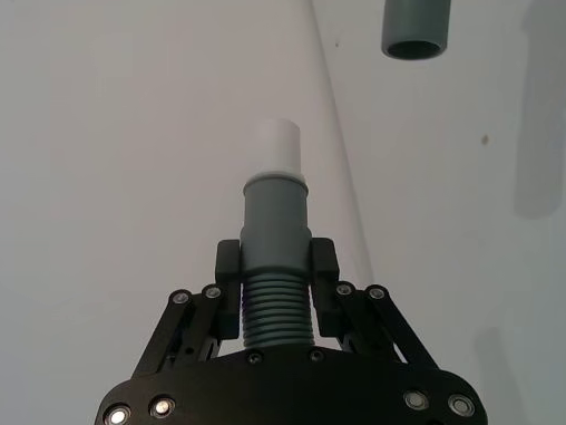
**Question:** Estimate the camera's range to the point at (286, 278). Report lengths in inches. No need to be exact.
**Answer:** 6

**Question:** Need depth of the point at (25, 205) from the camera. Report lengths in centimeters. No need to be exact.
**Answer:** 39

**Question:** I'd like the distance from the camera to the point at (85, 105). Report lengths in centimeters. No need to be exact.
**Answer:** 44

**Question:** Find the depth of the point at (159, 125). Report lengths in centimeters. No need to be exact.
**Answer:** 46

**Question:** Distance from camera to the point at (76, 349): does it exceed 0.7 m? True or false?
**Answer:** false

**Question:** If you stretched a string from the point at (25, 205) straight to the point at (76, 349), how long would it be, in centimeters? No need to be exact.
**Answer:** 14

